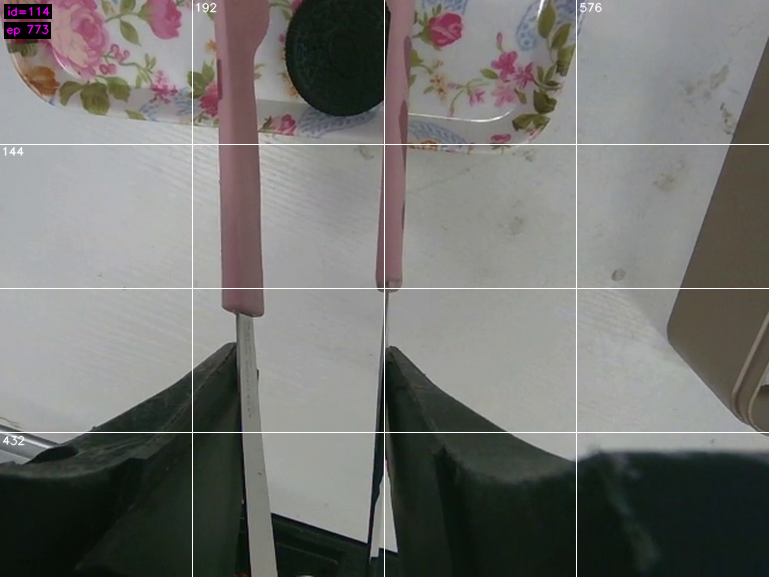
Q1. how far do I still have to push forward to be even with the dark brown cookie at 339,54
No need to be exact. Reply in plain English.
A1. That'd be 111 millimetres.

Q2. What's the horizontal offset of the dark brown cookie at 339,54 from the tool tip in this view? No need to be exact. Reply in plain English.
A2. Maybe 7 millimetres right.

